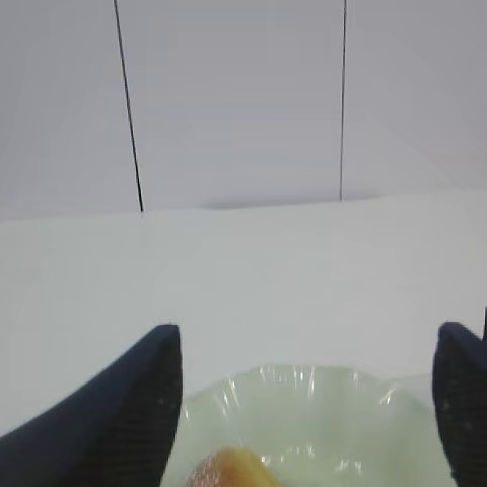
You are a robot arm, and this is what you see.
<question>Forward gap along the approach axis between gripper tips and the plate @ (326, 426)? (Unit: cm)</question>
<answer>20.4 centimetres</answer>
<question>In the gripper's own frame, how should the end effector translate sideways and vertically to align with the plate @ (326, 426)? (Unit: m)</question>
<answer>right by 0.018 metres / down by 0.209 metres</answer>
